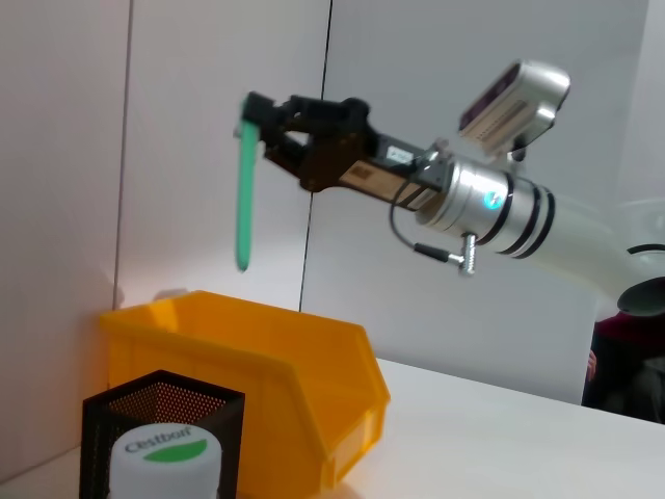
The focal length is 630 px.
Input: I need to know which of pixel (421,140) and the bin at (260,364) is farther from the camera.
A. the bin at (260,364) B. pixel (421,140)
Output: B. pixel (421,140)
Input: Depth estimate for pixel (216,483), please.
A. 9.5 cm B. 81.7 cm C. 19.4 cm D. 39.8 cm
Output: C. 19.4 cm
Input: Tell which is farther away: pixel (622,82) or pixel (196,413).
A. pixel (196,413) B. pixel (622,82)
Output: B. pixel (622,82)
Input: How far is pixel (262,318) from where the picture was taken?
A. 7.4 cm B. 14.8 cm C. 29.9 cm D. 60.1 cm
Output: D. 60.1 cm
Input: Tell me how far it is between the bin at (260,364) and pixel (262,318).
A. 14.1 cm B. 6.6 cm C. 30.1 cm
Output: A. 14.1 cm
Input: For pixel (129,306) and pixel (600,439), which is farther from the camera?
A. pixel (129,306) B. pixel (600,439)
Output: B. pixel (600,439)
